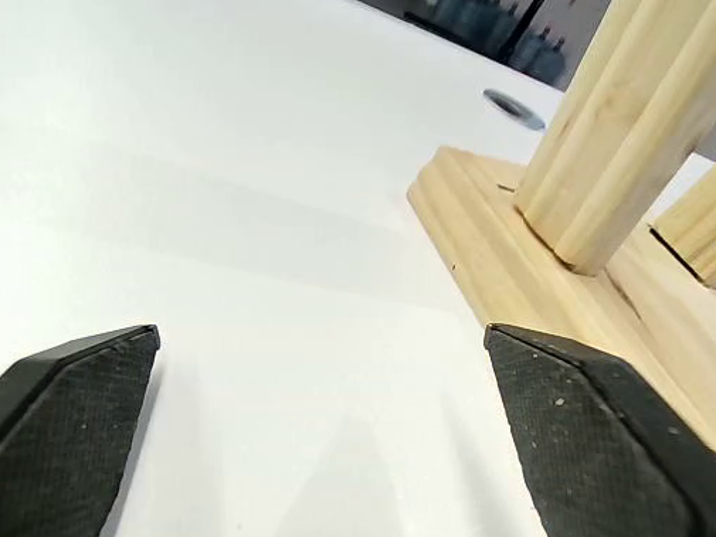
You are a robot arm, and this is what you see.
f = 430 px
depth at point [372, 288] - 15.6 cm.
point [47, 179] depth (from camera) - 13.1 cm.
depth margin point [614, 242] over point [546, 473] - 9.6 cm.
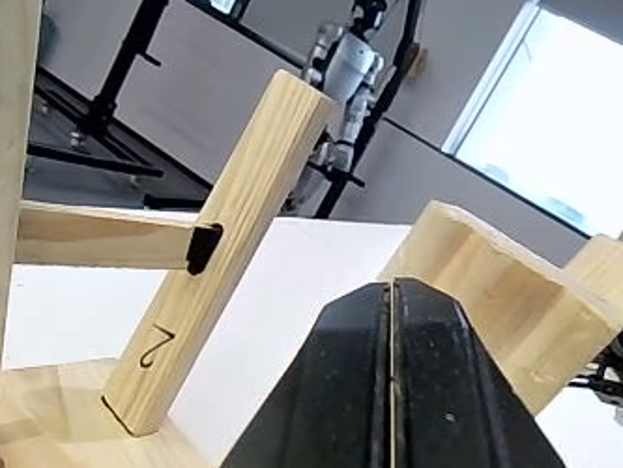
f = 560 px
depth at point [21, 79] - 21.2 cm.
point [582, 319] depth (from camera) - 13.7 cm.
depth margin point [317, 117] over point [550, 380] - 15.7 cm.
